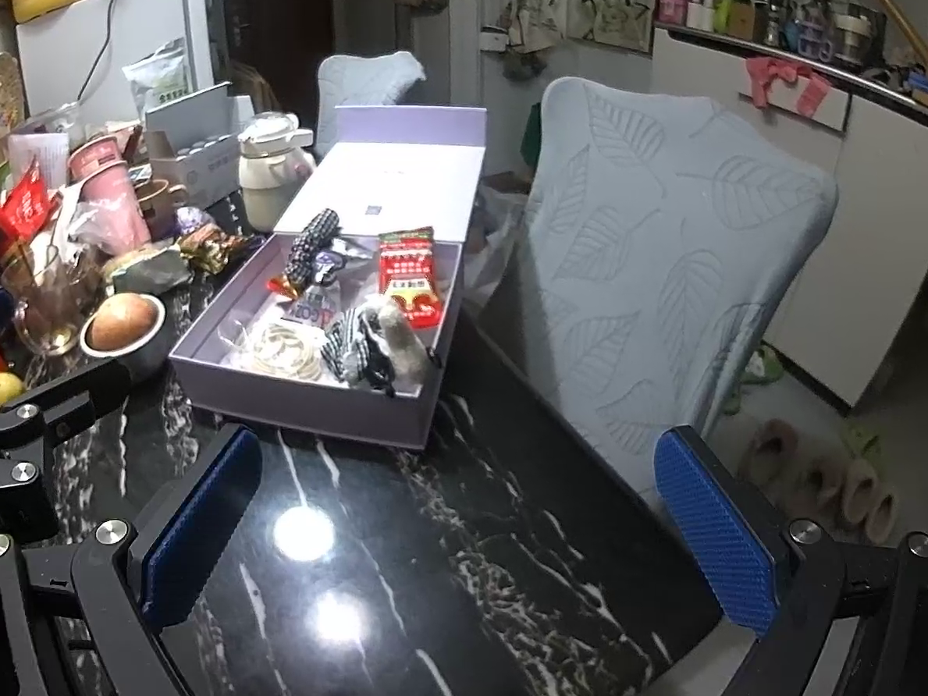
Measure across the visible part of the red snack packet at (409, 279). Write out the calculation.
Physical span ≈ 5.4 cm
Edges: (378, 283), (435, 276)
Span in the image = sqrt((435 - 378)^2 + (283 - 276)^2) = 57 px
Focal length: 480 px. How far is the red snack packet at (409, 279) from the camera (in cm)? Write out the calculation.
Distance = focal length * physical span / span in the image = 480 * 5.4 / 57 = 45.5 cm
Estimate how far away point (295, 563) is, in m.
0.268
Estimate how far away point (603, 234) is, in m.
0.616
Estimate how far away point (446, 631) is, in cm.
23.4
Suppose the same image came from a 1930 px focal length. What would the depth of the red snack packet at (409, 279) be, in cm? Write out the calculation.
Distance = focal length * physical span / span in the image = 1930 * 5.4 / 57 = 182.8 cm
